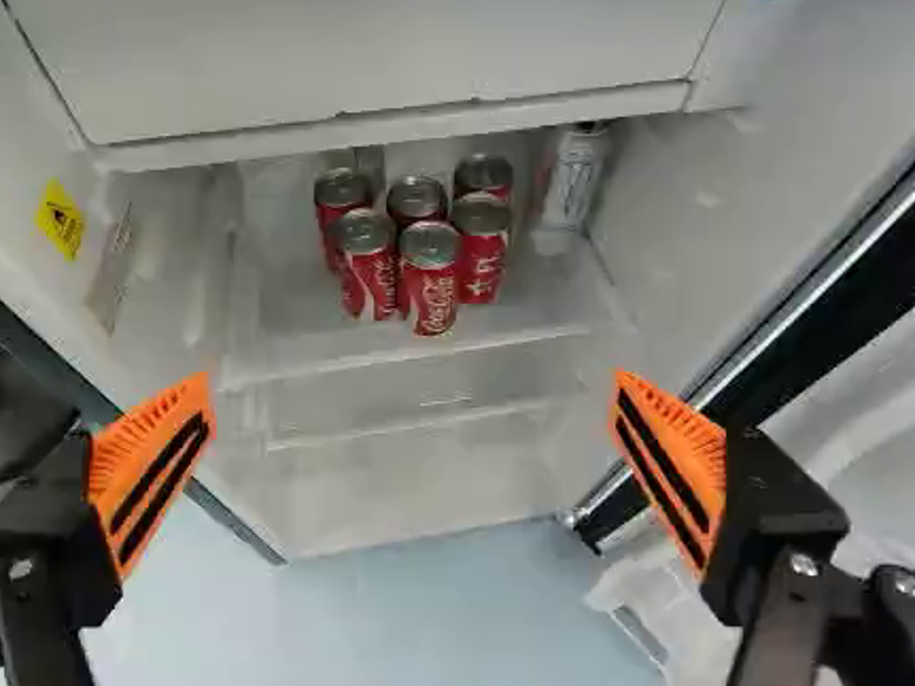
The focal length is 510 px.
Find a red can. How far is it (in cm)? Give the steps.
Position in the image: (432, 241)
Endpoints: (402, 278), (455, 278)
Size in pixels = 455 - 402 = 53 px
Physical size ≈ 4.4 cm
Depth = focal length · physical size / size in pixels = 510 · 4.4 / 53 = 42.3 cm
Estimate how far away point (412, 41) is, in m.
0.242
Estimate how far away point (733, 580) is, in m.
0.113
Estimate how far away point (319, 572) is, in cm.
70.2
